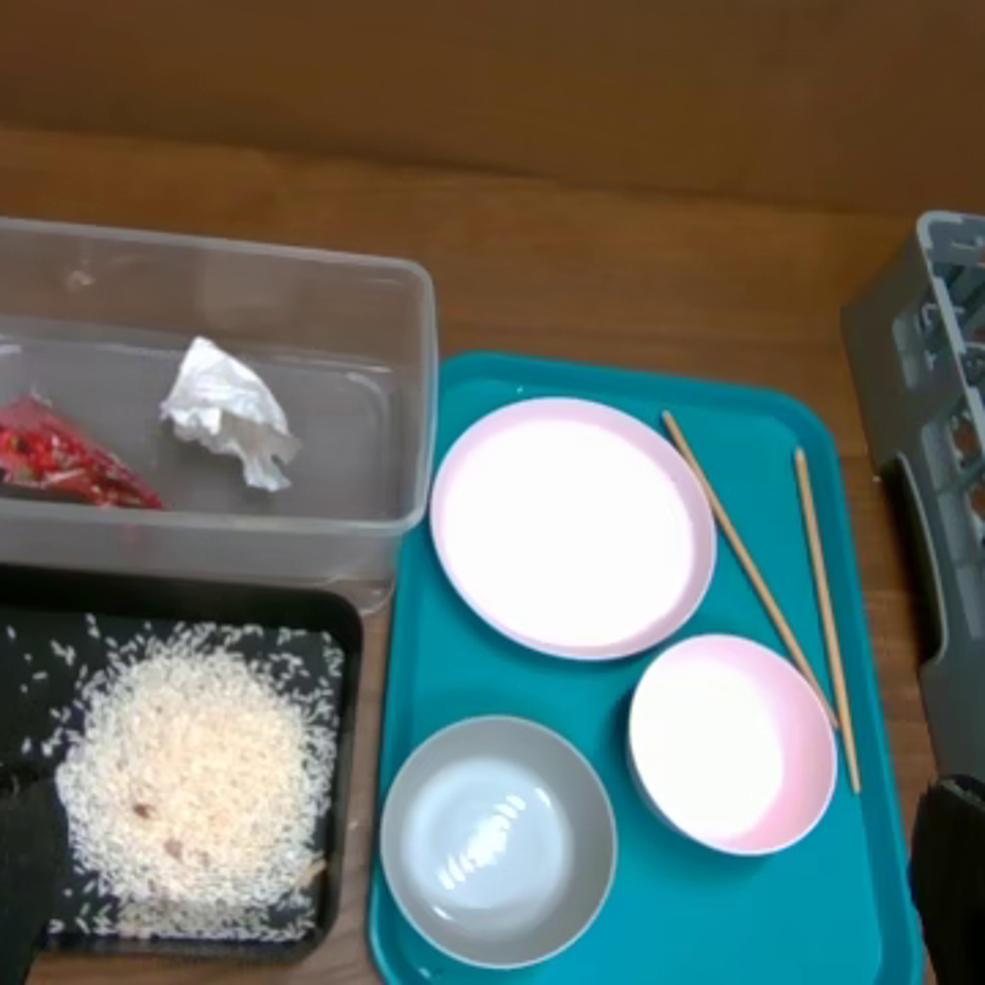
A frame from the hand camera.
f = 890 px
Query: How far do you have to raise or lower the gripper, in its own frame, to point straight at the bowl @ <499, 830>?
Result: down 0.306 m
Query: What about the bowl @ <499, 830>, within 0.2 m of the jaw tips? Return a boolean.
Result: false
